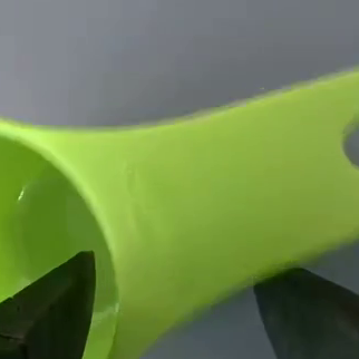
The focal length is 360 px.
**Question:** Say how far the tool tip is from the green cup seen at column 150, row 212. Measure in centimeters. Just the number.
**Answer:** 4.5

